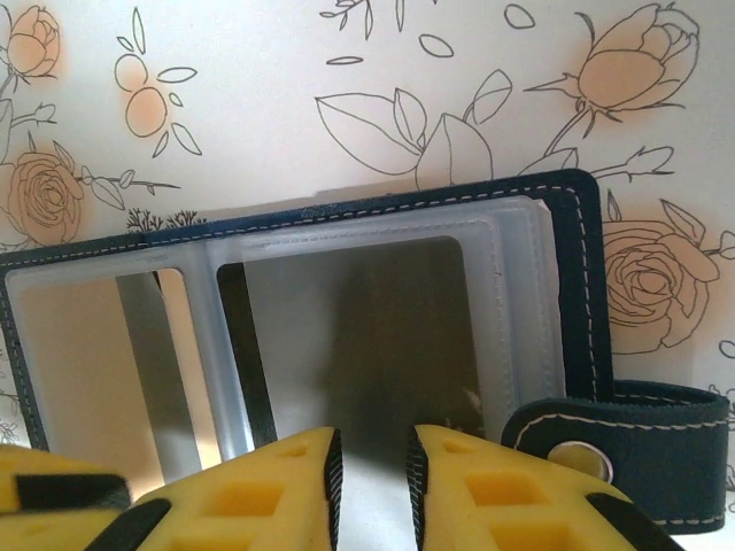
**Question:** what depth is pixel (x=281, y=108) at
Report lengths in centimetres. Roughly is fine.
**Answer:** 10 cm

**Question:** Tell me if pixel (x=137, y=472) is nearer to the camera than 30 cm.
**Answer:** Yep

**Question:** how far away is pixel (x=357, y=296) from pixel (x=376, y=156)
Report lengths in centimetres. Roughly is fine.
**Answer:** 3 cm

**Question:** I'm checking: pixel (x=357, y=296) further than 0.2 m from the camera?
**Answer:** Nope

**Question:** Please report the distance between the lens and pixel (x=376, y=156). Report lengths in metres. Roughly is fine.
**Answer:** 0.09 m

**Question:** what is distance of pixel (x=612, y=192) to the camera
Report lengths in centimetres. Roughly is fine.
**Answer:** 8 cm

